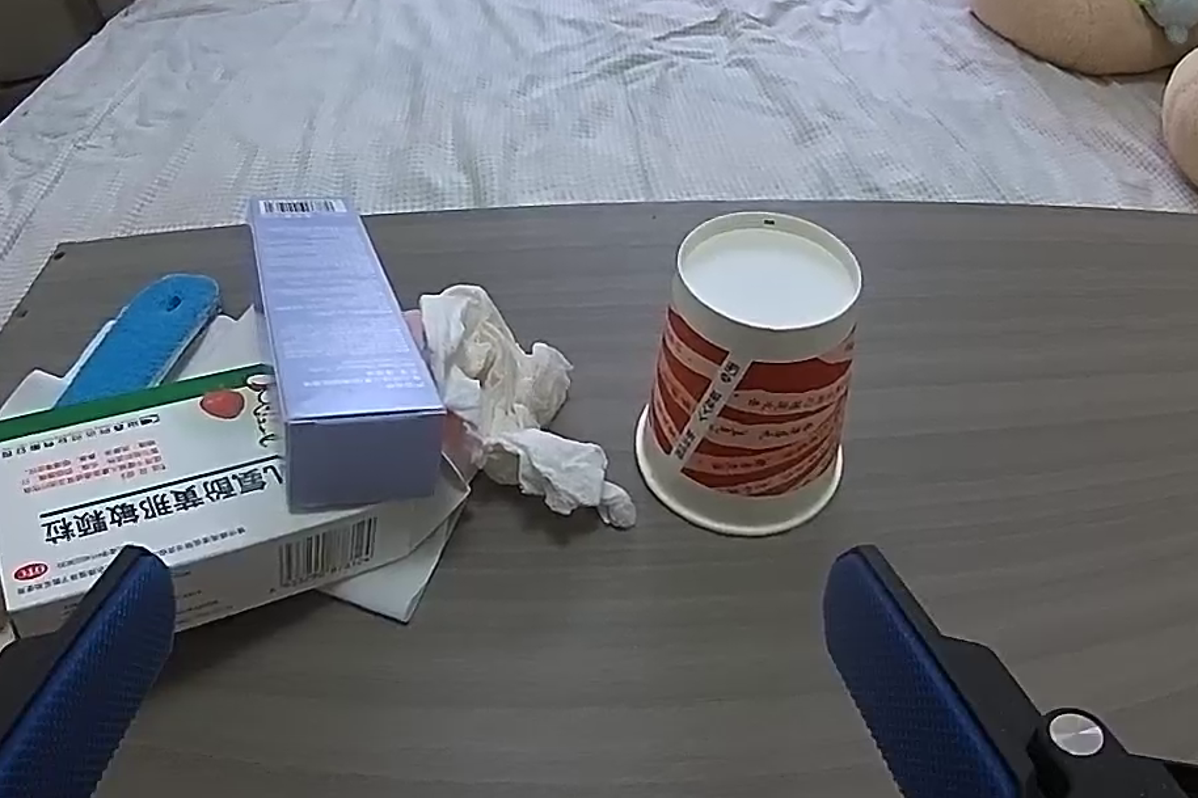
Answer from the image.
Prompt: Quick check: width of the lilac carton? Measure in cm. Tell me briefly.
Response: That'd be about 4.4 cm.

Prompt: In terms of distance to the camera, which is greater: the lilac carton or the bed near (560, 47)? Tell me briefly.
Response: I'd go with the bed.

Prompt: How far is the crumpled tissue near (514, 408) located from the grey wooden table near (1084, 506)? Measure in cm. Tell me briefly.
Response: Best guess: 21.2 cm.

